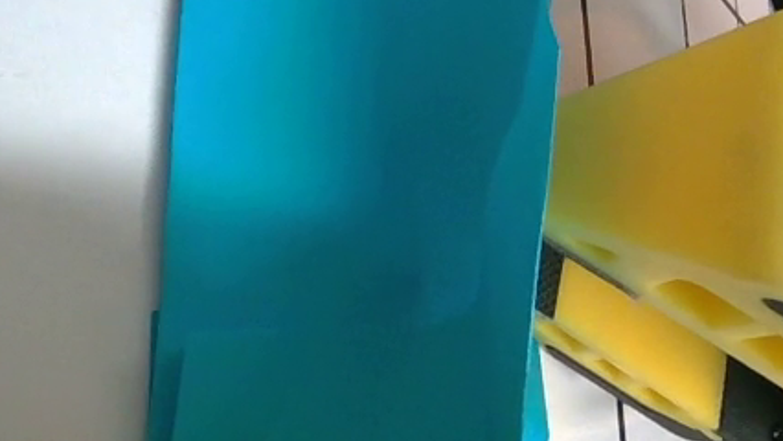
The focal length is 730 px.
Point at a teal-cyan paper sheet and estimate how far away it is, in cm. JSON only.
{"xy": [366, 87], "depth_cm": 11.8}
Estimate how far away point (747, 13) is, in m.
0.400
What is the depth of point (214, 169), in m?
0.093
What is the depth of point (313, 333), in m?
0.104
